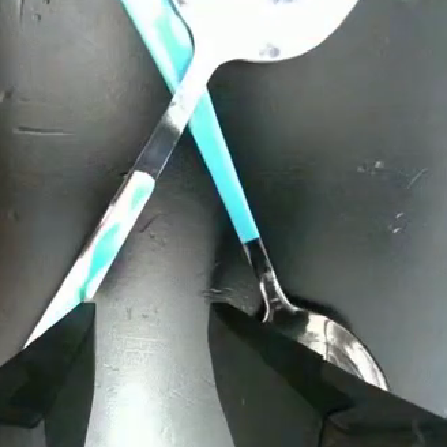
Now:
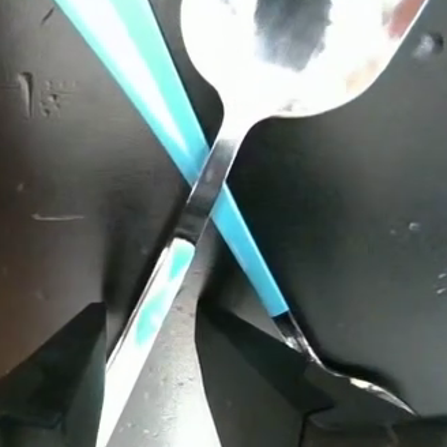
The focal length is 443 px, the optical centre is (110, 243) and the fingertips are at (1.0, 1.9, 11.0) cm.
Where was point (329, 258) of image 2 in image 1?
[301, 190]
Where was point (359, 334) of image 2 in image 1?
[320, 270]
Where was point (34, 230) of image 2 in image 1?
[12, 145]
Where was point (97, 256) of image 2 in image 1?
[73, 176]
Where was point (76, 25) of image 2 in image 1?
out of view
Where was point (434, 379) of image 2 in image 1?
[384, 320]
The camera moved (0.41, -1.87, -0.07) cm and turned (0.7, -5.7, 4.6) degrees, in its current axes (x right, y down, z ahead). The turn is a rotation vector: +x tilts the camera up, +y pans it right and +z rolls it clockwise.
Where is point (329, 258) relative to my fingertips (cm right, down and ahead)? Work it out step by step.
Same point in image 1: (301, 190)
Lens distortion: small
Corrected for the turn = (301, 190) rotated by (-0.7, 5.7, -4.6) degrees = (350, 175)
Disparity in y = 175 - 258 = -83 px
Pixels from centre = 175 - 243 = -68 px
Depth = (focal length * move down - pixels from centre * move ahead) / disparity = (443 * (-1.87) - (-68) * (-0.07)) / (-83) = (-828.41 - 4.76) / (-83) = -833.17 / (-83) = 10.0 cm
Right of the camera = (x - centre x) * depth / focal length = (329 - 110) * 10.0 / 443 = 4.9 cm
Down from the camera = (y - centre y) * depth / focal length = (258 - 243) * 10.0 / 443 = 0.3 cm
From the fingertips = (right, down, depth) - fingertips = (4.9, 0.3, 10.0) - (1.0, 1.9, 11.0) = (3.9, -1.6, -1.0) cm
Would closing now pinch that exact spot? maybe
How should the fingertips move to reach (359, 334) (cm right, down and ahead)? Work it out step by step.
Same point in image 1: (320, 270)
Lens distortion: small
Corrected for the turn = (320, 270) rotated by (-0.7, 5.7, -4.6) degrees = (379, 257)
Disparity in y = 257 - 334 = -77 px
Pixels from centre = 257 - 243 = 14 px
Depth = (focal length * move down - pixels from centre * move ahead) / disparity = (443 * (-1.87) - 14 * (-0.07)) / (-77) = (-828.41 - (-0.98)) / (-77) = -827.43 / (-77) = 10.7 cm
Right of the camera = (x - centre x) * depth / focal length = (359 - 110) * 10.7 / 443 = 6.0 cm
Down from the camera = (y - centre y) * depth / focal length = (334 - 243) * 10.7 / 443 = 2.2 cm
From the fingertips = (right, down, depth) - fingertips = (6.0, 2.2, 10.7) - (1.0, 1.9, 11.0) = (5.0, 0.3, -0.3) cm
Would closing now pinch that exact spot? no
